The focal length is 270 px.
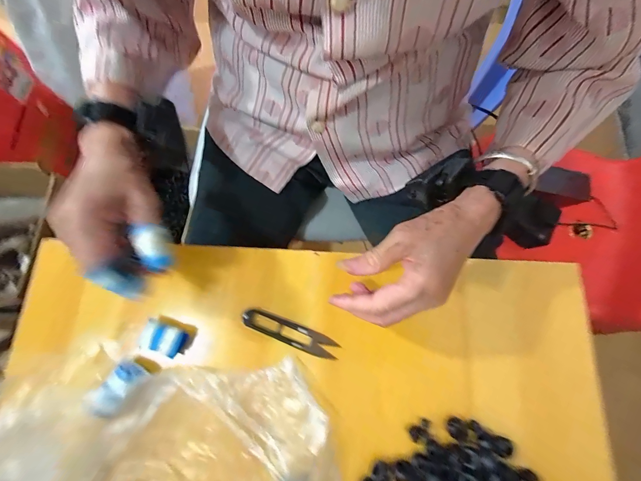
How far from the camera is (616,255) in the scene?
20.43 inches

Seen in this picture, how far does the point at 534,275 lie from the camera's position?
305 mm

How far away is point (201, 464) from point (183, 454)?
0.77 inches

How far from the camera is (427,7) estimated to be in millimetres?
187

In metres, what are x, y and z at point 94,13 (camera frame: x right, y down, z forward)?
(-0.206, -0.207, 0.249)

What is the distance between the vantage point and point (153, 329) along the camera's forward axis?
0.852ft

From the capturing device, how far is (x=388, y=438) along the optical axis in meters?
0.26

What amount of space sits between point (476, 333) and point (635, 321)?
378 mm

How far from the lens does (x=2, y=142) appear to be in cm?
63.6

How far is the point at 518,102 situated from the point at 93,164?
37.8 centimetres

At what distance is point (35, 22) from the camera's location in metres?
0.49

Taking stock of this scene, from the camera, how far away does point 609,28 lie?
19.2cm

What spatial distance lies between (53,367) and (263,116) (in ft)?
1.04

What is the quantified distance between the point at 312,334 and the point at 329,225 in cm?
19.8

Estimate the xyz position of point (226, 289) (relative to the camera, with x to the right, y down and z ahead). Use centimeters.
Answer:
(-10.1, 5.2, 29.2)

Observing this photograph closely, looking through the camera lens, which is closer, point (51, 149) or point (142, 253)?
point (142, 253)

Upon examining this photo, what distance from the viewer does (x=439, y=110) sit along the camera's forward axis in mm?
310

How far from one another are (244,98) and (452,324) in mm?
346

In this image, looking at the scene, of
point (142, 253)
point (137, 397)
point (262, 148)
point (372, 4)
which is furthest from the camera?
point (262, 148)

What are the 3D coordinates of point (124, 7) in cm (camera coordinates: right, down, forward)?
(-18.1, -21.5, 25.3)

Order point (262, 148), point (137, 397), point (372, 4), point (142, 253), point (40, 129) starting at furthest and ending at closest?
1. point (40, 129)
2. point (262, 148)
3. point (137, 397)
4. point (142, 253)
5. point (372, 4)

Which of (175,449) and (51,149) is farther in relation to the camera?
(51,149)

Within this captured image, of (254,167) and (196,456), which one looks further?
(254,167)
